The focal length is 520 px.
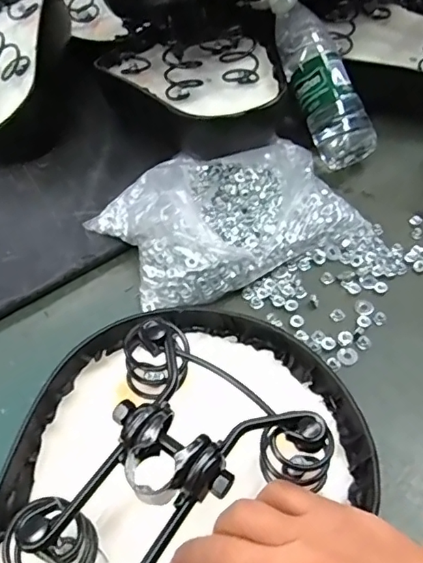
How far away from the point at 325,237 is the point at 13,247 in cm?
32.2

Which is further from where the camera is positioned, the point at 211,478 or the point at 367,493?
the point at 367,493

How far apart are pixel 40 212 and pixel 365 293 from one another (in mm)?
357

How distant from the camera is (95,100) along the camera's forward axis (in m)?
0.685

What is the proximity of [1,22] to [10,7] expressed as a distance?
2.4 cm

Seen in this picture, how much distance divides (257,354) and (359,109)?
339mm

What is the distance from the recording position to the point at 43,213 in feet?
1.880

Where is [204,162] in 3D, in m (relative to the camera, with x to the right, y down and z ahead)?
(-0.008, -0.133, 0.577)

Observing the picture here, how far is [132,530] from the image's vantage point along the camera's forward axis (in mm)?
325

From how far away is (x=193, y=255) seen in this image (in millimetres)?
475

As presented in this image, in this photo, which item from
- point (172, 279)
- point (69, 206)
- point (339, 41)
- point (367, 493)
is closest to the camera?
point (367, 493)

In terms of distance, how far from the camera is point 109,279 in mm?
528

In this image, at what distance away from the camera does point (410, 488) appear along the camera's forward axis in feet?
1.231

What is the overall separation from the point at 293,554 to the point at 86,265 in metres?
0.350

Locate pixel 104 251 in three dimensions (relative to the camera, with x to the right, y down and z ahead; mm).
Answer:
(-110, -31, 533)

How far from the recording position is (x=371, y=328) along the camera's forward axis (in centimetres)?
46.4

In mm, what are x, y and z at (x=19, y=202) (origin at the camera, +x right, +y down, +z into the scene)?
(-218, -89, 589)

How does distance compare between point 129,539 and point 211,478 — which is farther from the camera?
point 129,539

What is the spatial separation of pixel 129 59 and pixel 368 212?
1.194 ft

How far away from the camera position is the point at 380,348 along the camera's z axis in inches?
17.82

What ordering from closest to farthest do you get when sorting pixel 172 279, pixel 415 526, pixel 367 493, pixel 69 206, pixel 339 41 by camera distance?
pixel 367 493 < pixel 415 526 < pixel 172 279 < pixel 69 206 < pixel 339 41

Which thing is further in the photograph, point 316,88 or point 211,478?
point 316,88

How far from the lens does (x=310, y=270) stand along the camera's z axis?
0.513m
